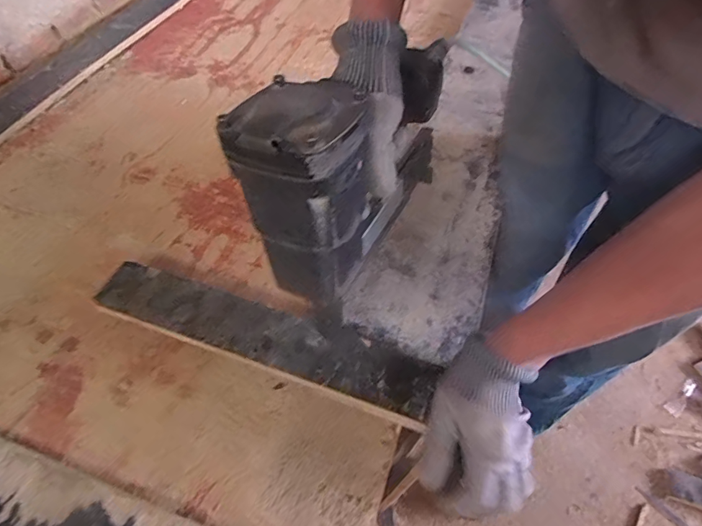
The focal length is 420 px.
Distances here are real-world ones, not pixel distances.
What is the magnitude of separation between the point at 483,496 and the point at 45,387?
432 mm

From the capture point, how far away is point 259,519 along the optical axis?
0.372m

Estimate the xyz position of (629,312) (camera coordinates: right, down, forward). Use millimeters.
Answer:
(189, 34, 288)

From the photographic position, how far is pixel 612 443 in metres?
0.996

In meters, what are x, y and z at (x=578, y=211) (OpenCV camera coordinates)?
(0.319, -0.073, 0.595)

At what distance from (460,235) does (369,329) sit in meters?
0.181

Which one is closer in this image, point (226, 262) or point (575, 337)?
point (575, 337)

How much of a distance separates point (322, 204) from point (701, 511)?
1.135m

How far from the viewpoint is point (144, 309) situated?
44.2 centimetres

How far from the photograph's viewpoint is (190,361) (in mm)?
445

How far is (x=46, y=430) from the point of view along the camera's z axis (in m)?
0.402

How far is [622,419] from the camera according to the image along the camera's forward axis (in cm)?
102.5

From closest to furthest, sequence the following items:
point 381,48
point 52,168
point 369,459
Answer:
point 381,48
point 369,459
point 52,168

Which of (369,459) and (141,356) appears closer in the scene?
(369,459)

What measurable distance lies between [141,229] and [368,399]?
1.198ft

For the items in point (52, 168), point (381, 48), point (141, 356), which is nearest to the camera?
point (381, 48)

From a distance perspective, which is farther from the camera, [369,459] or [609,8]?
[369,459]

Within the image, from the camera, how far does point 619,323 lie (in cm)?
29.7

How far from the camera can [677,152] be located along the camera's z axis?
37.7 cm

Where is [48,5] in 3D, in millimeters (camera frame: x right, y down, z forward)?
(-575, -489, 805)

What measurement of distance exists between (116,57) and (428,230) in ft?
2.222

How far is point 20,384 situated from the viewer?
42.6 cm

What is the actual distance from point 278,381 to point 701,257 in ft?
1.195
